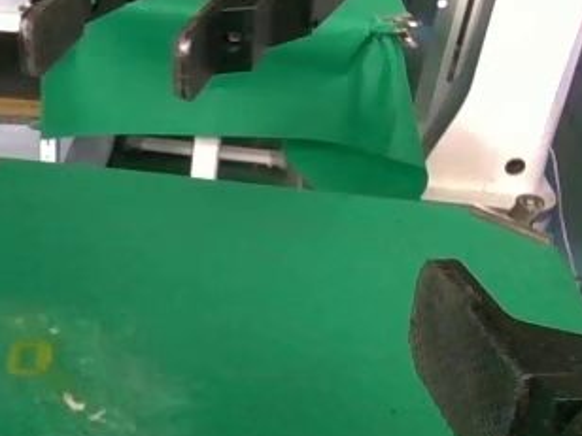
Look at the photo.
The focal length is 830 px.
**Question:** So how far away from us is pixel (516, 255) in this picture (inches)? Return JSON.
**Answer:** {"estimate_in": 31.6}

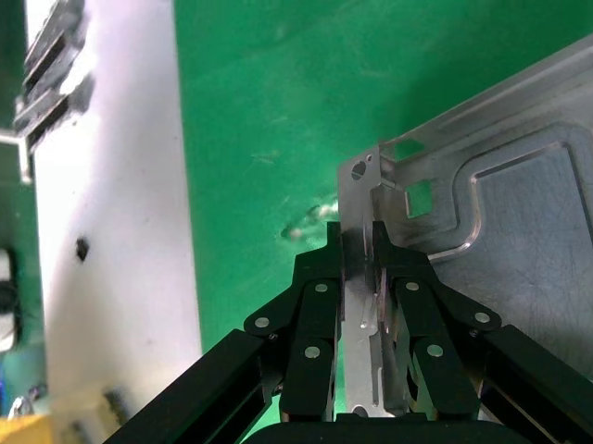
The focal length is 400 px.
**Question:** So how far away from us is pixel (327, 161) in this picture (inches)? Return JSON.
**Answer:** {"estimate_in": 8.6}

